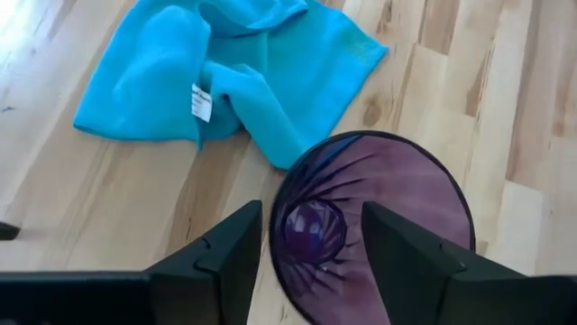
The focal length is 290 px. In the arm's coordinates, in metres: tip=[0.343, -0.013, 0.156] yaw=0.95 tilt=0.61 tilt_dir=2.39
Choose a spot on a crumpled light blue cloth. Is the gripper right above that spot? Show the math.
Crumpled light blue cloth: pixel (180, 81)
Spot straight below the gripper: (285, 230)
Offset right in the image: about -0.092 m
Offset up in the image: about 0.121 m
Image right, in the arm's axes = (cos(yaw), sin(yaw)) = (cos(0.95), sin(0.95)) = (0.582, 0.813)
Image up, in the arm's axes = (-sin(yaw), cos(yaw)) = (-0.813, 0.582)
Move = offset right * image right + offset up * image up = -0.092 * (0.582, 0.813) + 0.121 * (-0.813, 0.582) = (-0.152, -0.004) m
Target = tip + move = (0.343, -0.013) + (-0.152, -0.004) = (0.191, -0.017) m
Distance to move = sqrt((-0.152)^2 + (-0.004)^2) = 0.152 m
Lined up (within 0.02 m)? 0.152 >= 0.02, so no
